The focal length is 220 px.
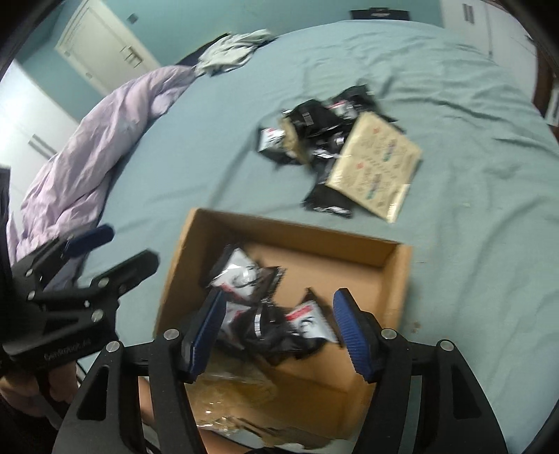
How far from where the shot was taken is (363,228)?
0.652 ft

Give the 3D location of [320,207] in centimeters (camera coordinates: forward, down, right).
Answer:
(21.9, -3.0, 4.2)

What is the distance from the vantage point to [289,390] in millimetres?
146

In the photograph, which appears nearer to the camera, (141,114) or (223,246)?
(223,246)

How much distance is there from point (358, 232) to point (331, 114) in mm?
137

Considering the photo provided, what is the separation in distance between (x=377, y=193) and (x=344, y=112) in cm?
11.5

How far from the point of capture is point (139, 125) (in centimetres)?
54.6

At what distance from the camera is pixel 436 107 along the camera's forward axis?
8.14 inches

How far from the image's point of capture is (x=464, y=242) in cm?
14.8

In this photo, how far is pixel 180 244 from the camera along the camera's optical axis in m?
0.173

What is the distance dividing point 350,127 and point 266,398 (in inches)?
10.59

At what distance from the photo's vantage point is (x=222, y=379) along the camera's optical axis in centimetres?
13.2

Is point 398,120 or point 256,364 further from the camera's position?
point 398,120

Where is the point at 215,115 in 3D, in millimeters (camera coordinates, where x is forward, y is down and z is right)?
(399, -264, -138)

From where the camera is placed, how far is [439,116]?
201 millimetres

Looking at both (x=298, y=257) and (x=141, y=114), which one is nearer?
(x=298, y=257)

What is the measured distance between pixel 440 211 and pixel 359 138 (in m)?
0.109

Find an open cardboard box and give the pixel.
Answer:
(398, 279)
